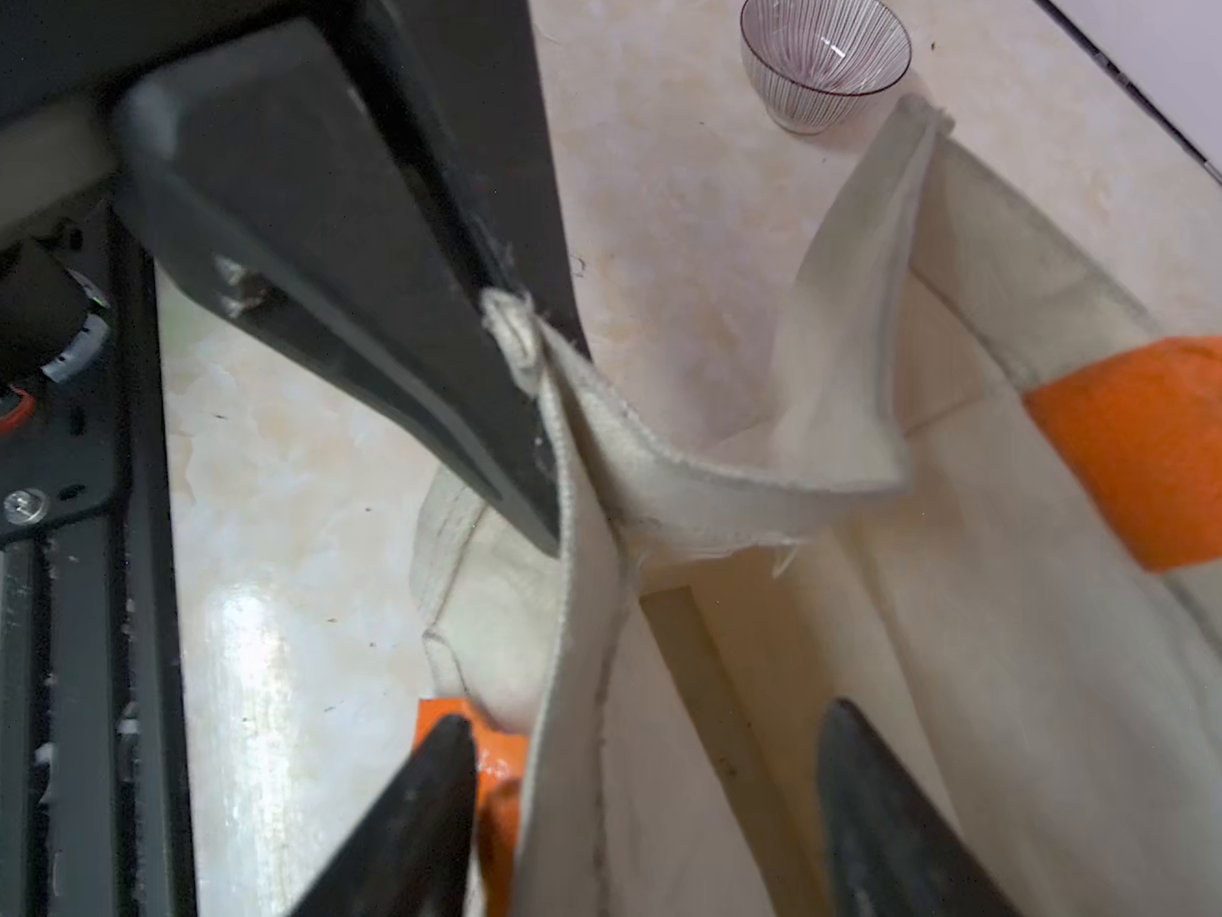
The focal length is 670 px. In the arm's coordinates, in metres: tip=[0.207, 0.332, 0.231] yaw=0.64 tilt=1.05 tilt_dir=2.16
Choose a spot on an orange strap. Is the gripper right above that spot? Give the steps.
Orange strap: at (1211, 479)
Going straight down, the gripper lands at: (602, 810)
Offset right in the picture ≈ 0.104 m
Offset up in the picture ≈ 0.042 m
Picture right, in the arm's axes = (cos(yaw), sin(yaw)) = (cos(0.64), sin(0.64)) = (0.802, 0.597)
Picture up, in the arm's axes = (-sin(yaw), cos(yaw)) = (-0.597, 0.802)
Move = offset right · picture right + offset up · picture up = 0.104 · (0.802, 0.597) + 0.042 · (-0.597, 0.802) = (0.058, 0.096) m
Target = tip + move = (0.207, 0.332) + (0.058, 0.096) = (0.265, 0.428) m
Distance to move = √(0.058² + 0.096²) = 0.112 m
Lined up (within 0.02 m)? 0.112 ≥ 0.02, so no
